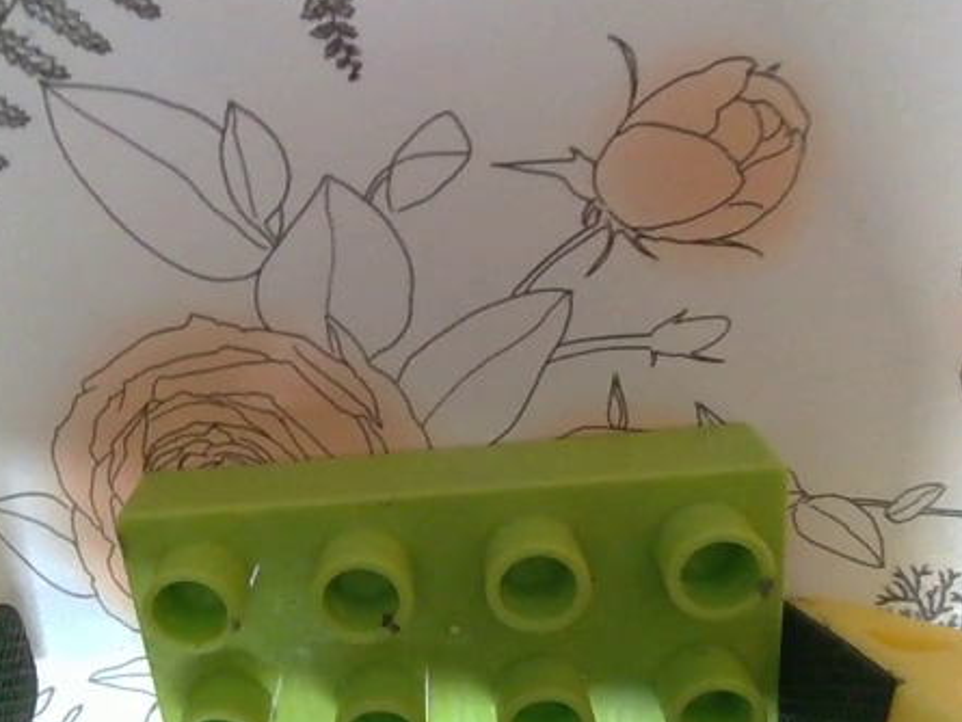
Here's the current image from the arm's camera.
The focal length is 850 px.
- Is the lime green lego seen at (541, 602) located on the left relative to the gripper in this image?
- no
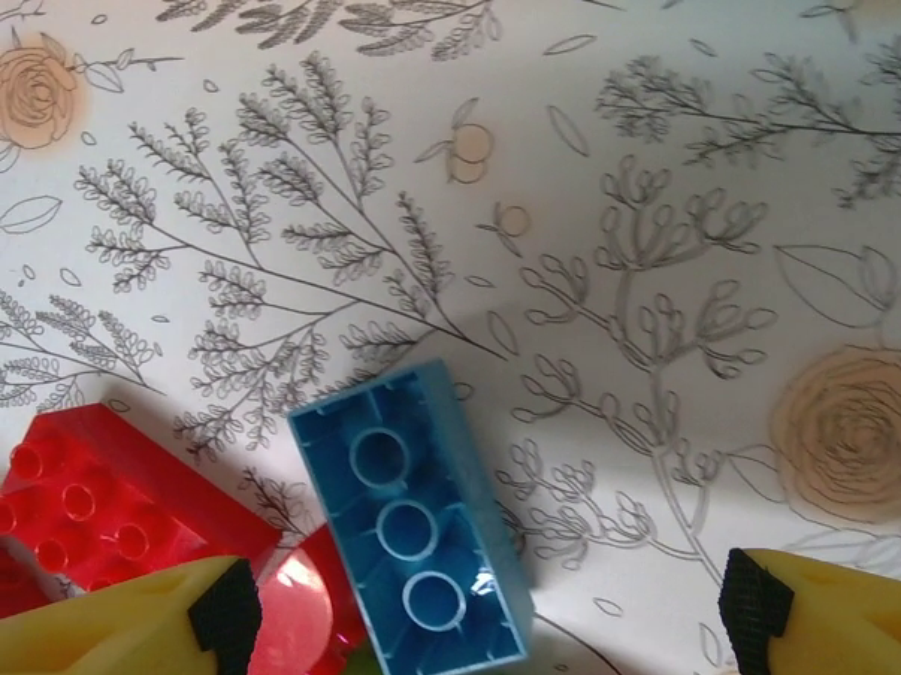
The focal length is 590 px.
- Is the red lego seen at (108, 508) located on the left relative to the gripper in this image?
- yes
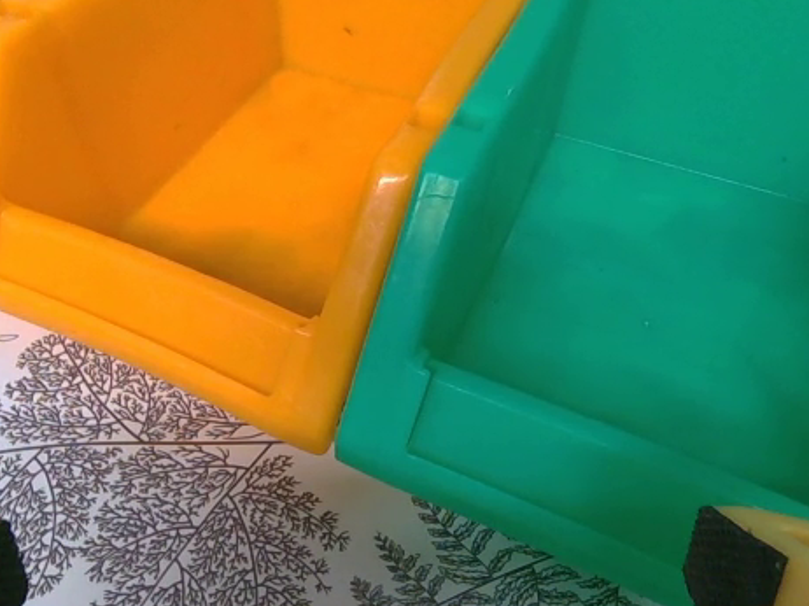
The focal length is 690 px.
- Is the orange-yellow bin seen at (198, 118) located on the left relative to the gripper in this image?
- yes
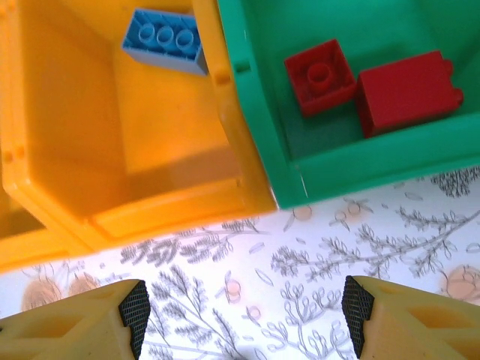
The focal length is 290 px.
- Is the blue lego located on the left relative to the gripper in this image?
- yes
